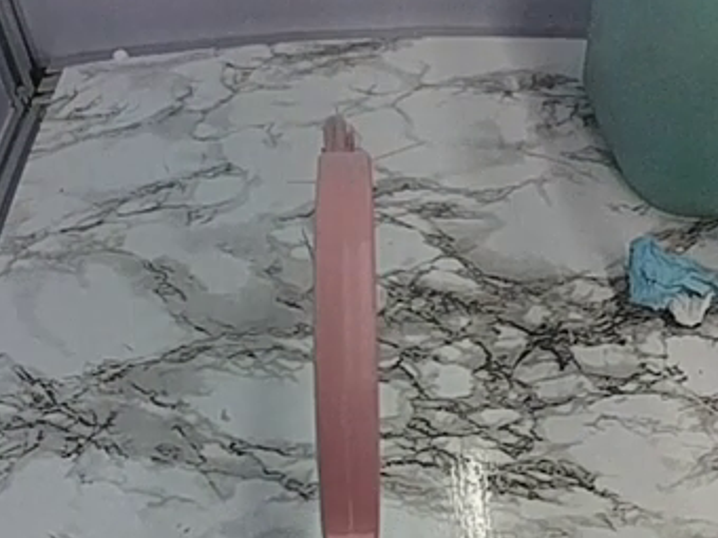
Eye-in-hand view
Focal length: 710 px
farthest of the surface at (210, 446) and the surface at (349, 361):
The surface at (210, 446)
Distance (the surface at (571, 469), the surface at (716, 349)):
0.126 m
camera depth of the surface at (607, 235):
0.442 m
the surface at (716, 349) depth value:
0.384 m
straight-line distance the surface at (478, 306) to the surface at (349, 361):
0.310 m
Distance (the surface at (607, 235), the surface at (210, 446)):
0.277 m
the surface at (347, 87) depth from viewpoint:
0.544 m
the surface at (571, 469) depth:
0.340 m
